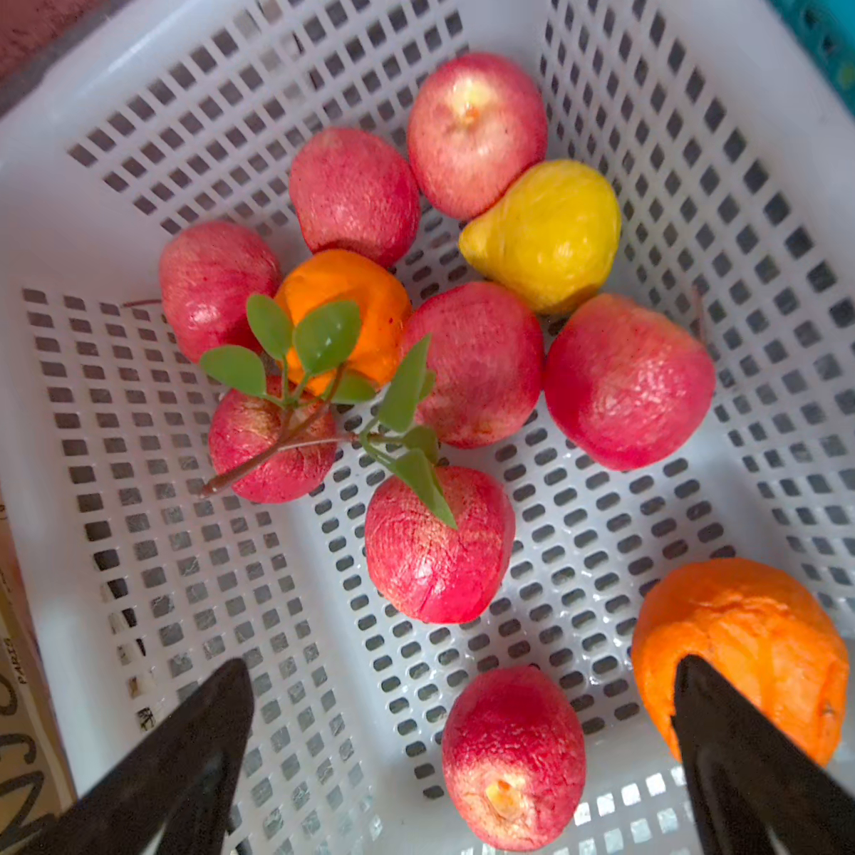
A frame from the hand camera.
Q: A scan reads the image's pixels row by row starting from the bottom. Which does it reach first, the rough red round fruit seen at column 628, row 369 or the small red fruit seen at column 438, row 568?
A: The small red fruit.
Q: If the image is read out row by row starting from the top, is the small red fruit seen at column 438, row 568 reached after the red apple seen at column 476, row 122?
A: Yes.
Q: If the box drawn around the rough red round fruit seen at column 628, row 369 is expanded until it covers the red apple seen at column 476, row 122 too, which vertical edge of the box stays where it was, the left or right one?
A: Right.
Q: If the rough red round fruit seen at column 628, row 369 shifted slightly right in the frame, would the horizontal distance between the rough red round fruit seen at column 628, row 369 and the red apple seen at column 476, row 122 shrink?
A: No.
